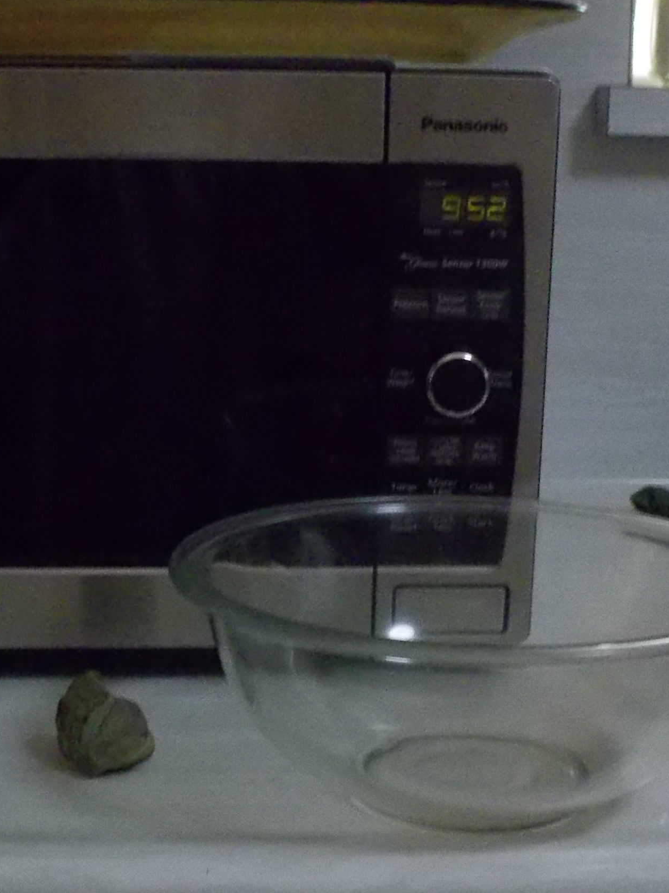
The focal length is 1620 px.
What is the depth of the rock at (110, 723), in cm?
70.8
